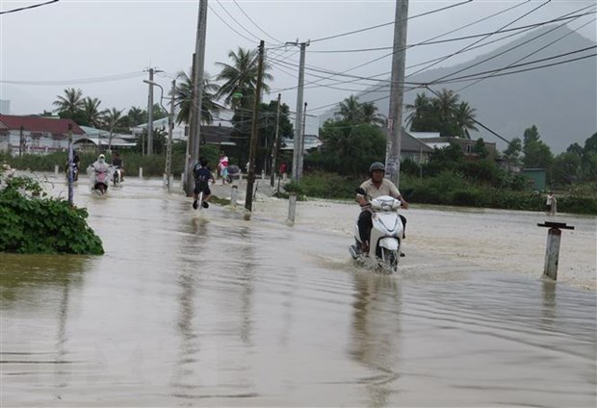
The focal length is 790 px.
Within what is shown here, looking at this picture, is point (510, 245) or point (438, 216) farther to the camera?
point (438, 216)

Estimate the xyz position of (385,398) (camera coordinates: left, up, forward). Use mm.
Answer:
(-526, -1176, 4789)

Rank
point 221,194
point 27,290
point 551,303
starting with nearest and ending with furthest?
1. point 27,290
2. point 551,303
3. point 221,194

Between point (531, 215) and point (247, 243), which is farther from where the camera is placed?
point (531, 215)

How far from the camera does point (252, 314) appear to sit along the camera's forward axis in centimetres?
742

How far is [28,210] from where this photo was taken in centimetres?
1083

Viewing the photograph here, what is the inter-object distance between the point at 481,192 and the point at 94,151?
36.8 m

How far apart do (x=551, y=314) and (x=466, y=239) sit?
15179 mm

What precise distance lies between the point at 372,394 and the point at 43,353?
2.23m

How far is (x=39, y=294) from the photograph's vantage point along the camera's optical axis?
761cm

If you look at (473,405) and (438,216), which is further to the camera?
(438,216)

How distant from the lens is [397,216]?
39.0 ft

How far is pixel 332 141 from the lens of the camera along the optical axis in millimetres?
76125

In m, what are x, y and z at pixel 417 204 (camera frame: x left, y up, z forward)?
(-8.77, -0.04, 58.53)

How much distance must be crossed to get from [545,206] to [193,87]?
108ft

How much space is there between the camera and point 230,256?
13070 millimetres

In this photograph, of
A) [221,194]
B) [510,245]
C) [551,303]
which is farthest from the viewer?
[221,194]

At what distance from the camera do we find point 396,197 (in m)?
12.6

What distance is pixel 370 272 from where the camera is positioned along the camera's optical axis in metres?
11.9

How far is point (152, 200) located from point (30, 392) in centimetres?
2424

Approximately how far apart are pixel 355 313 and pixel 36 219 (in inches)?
205

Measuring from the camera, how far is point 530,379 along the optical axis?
18.1 feet

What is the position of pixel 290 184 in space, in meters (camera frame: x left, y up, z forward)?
(0.54, 1.30, 52.41)
